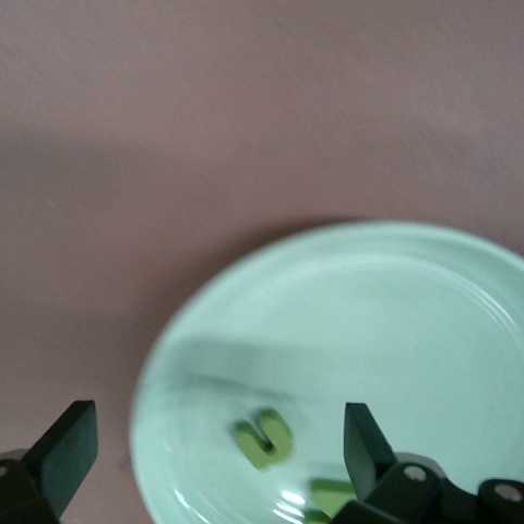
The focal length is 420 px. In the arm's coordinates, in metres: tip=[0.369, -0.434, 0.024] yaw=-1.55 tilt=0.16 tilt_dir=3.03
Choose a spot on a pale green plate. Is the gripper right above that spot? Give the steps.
Pale green plate: pixel (429, 324)
Going straight down, the gripper lands at: (225, 386)
Offset right in the image ≈ 0.090 m
Offset up in the image ≈ 0.029 m
Image right, in the arm's axes = (cos(yaw), sin(yaw)) = (cos(-1.55), sin(-1.55)) = (0.021, -1.000)
Image up, in the arm's axes = (-sin(yaw), cos(yaw)) = (1.000, 0.021)
Move = offset right × image right + offset up × image up = 0.090 × (0.021, -1.000) + 0.029 × (1.000, 0.021) = (0.031, -0.089) m
New position = tip + move = (0.369, -0.434) + (0.031, -0.089) = (0.400, -0.523) m
Length of the move = √(0.031² + (-0.089)²) = 0.094 m
Lined up (within 0.02 m)? 0.094 ≥ 0.02, so no
